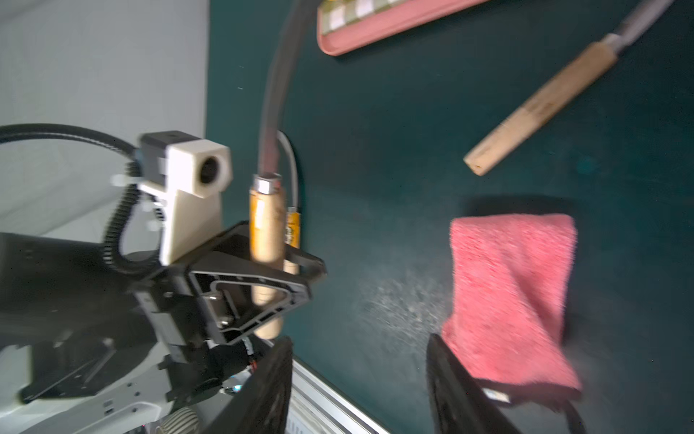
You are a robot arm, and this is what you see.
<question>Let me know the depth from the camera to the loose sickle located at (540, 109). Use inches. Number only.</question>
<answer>8.5</answer>
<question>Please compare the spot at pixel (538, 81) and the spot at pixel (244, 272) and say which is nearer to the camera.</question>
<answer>spot at pixel (244, 272)</answer>
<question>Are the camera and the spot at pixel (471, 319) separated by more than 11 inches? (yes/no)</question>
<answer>no</answer>
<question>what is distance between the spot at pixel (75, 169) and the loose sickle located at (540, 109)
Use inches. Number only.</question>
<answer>30.5</answer>
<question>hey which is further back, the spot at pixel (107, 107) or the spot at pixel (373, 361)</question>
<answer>spot at pixel (107, 107)</answer>
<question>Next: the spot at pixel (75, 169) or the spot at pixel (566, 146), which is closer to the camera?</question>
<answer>spot at pixel (566, 146)</answer>
